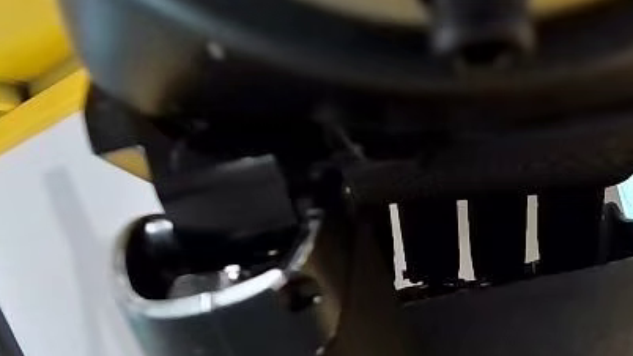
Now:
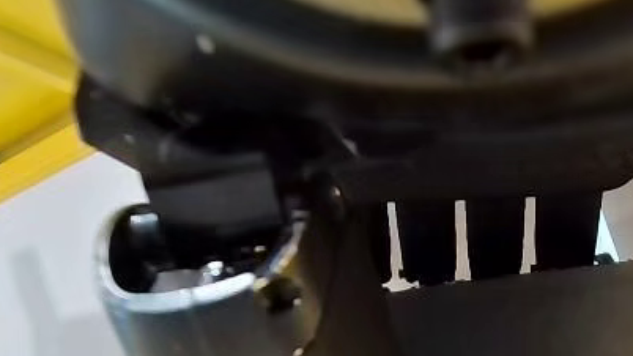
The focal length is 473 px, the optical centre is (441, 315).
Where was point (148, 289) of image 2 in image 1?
on the gripper
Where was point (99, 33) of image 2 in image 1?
on the gripper
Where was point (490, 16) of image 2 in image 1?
on the gripper
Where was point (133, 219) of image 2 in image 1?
on the gripper
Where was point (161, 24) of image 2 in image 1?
on the gripper
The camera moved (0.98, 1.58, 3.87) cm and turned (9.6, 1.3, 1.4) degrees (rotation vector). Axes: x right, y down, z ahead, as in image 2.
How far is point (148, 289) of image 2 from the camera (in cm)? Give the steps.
Same point in image 1: it moves with the camera, so can't triangulate
Estimated depth ≈ 5.6 cm
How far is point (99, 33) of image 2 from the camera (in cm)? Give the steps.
Same point in image 1: it moves with the camera, so can't triangulate
Estimated depth ≈ 5.1 cm
